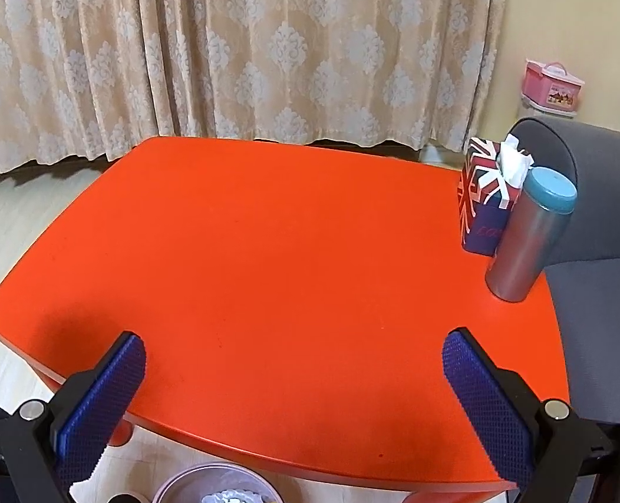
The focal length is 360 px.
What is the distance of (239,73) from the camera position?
3.876 ft

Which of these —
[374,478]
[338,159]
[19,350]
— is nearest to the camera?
[374,478]

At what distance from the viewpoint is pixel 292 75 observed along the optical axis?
1179 mm

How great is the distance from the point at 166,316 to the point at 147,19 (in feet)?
3.59

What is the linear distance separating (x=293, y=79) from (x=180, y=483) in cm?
123.7

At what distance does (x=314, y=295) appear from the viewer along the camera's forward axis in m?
0.41

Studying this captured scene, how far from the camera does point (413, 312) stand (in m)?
0.39

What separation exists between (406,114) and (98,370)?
143.1 centimetres

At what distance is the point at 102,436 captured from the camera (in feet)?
0.25

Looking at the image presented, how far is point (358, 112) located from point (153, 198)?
0.99m

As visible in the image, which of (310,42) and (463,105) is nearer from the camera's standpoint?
(310,42)

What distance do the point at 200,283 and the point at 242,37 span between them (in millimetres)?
1045

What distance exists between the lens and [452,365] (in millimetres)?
106

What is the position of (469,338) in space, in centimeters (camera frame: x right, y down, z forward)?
(4.9, 2.7, 10.1)

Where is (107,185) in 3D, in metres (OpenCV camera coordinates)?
(-0.356, -0.113, 0.562)

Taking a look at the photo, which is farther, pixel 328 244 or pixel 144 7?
pixel 144 7

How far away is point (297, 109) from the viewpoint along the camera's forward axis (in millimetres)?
1282

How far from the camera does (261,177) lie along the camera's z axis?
0.58m

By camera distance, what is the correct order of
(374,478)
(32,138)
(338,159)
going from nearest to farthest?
1. (374,478)
2. (338,159)
3. (32,138)

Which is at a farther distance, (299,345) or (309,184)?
(309,184)

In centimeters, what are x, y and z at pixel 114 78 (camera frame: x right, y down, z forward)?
(-73.3, -65.0, 111.1)

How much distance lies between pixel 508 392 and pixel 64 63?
152.8 cm

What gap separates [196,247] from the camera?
459 millimetres
